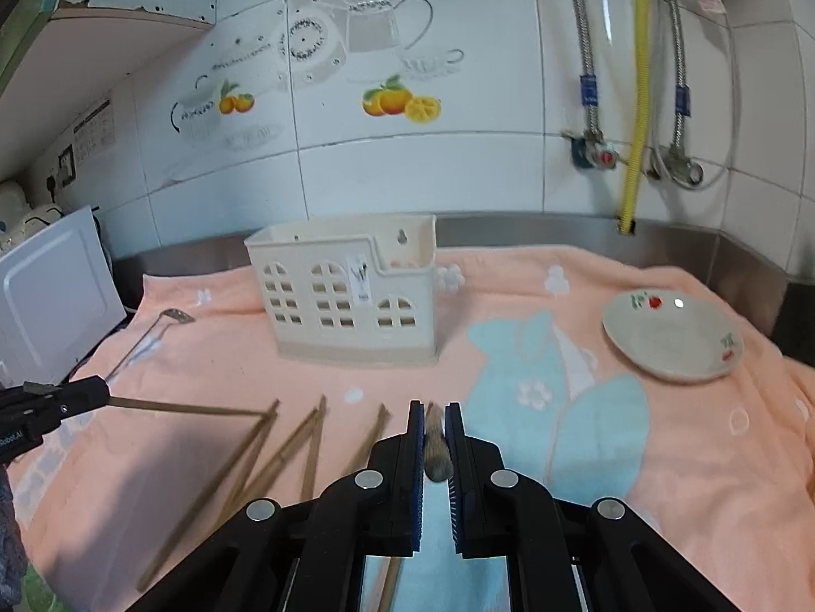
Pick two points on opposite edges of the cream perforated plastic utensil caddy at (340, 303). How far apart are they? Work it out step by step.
True span ≈ 15.3 cm
Edge pixels: (340, 218), (341, 361)
Span in pixels = sqrt((341 - 340)^2 + (361 - 218)^2) = 143 px
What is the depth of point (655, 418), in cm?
26.3
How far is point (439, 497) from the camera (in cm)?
23.0
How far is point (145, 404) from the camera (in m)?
0.31
